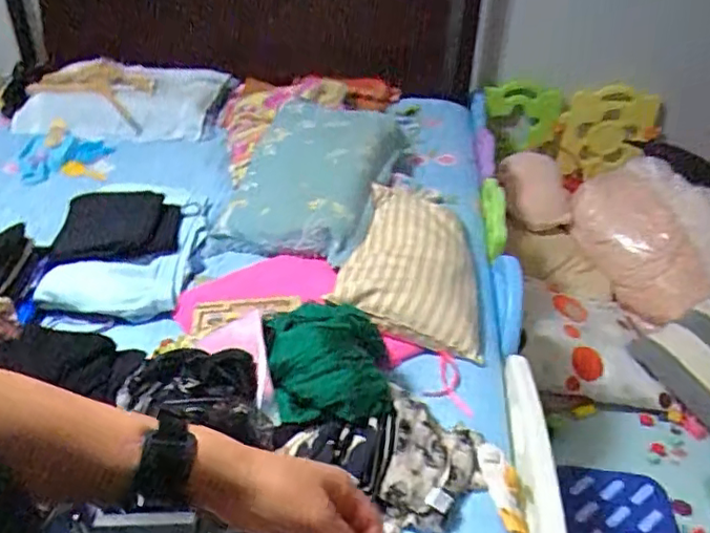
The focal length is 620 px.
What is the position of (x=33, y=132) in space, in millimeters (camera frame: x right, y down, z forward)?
(-1062, -442, 2046)

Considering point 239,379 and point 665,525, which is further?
point 665,525

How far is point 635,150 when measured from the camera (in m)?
2.519

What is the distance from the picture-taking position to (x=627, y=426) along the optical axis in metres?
1.765

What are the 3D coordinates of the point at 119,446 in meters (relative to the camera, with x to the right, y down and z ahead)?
(-0.164, 0.125, 0.432)

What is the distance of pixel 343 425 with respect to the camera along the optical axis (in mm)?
976

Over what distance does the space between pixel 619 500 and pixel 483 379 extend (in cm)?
40.5

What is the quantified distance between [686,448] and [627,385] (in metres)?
0.224

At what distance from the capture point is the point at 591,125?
2.393 metres

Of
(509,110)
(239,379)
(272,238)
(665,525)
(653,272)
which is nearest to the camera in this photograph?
(239,379)

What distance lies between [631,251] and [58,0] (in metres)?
2.178

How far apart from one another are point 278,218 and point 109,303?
0.453 m

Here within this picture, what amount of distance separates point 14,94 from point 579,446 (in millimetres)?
2203

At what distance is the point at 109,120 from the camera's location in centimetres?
207.9

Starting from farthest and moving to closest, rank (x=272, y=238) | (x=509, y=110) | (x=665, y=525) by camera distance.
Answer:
(x=509, y=110), (x=272, y=238), (x=665, y=525)

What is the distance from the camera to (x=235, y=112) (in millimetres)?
2062

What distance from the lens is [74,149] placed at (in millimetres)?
2021

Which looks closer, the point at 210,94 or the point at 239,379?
the point at 239,379

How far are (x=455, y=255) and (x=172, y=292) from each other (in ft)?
2.066

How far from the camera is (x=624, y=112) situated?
2.313m

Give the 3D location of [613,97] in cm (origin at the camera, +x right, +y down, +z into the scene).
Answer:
(93.3, -61.2, 223.6)

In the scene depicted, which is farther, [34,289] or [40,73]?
[40,73]

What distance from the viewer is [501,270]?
1.463 meters
